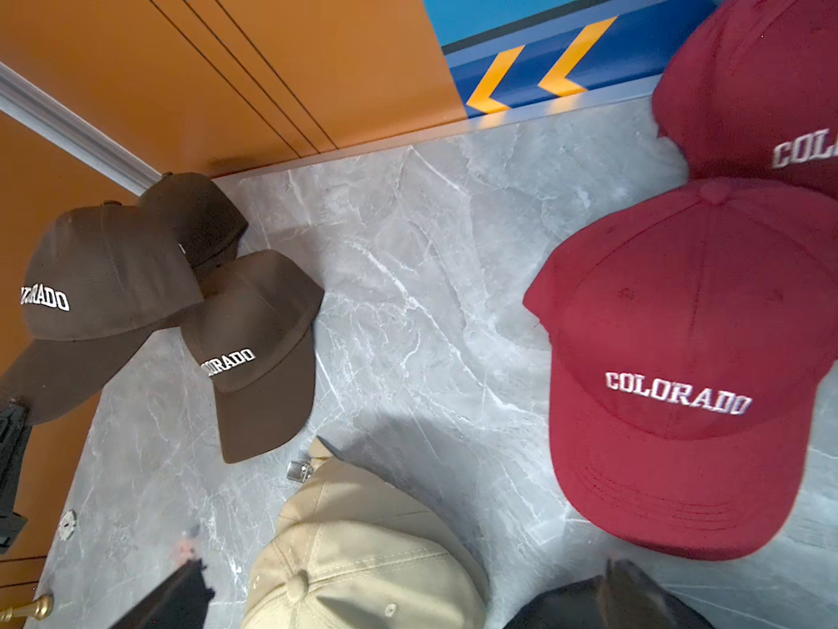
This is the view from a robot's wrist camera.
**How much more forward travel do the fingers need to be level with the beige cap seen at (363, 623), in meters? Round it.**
0.10 m.

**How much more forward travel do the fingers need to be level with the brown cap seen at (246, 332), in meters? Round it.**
0.34 m.

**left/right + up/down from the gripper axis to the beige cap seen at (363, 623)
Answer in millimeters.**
Left by 28 mm and down by 178 mm.

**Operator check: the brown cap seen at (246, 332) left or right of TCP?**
Left.

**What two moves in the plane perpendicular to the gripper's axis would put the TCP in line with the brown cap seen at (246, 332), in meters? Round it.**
Left by 0.18 m and down by 0.09 m.

